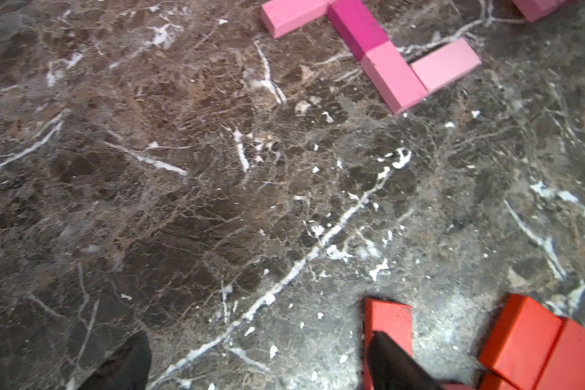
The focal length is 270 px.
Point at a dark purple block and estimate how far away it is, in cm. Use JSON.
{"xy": [355, 24], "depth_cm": 25.7}
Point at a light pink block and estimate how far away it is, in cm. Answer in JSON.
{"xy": [447, 64], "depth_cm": 24.7}
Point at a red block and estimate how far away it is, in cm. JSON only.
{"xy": [527, 328], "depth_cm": 19.7}
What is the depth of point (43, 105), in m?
0.260
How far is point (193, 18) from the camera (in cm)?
27.9
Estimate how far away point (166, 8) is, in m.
0.283
